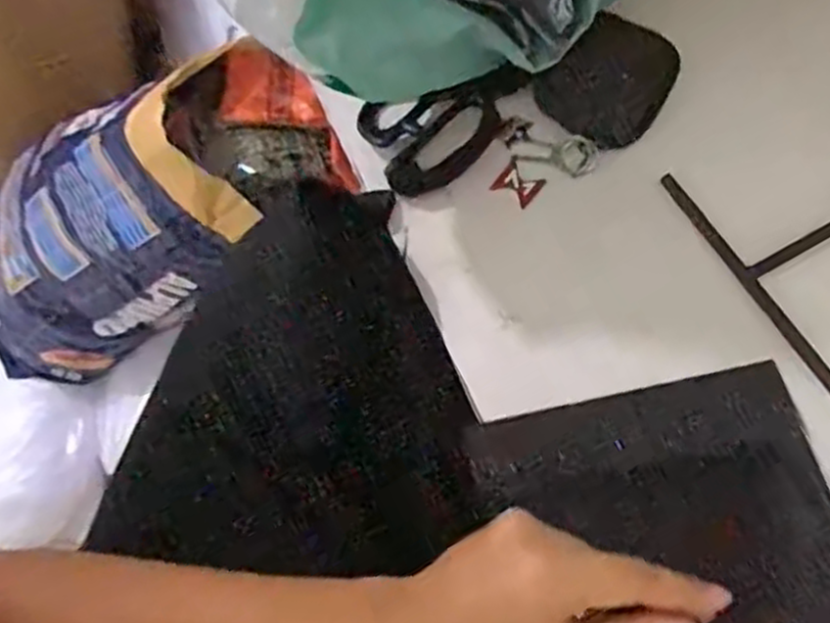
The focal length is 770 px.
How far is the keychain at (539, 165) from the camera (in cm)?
53.5
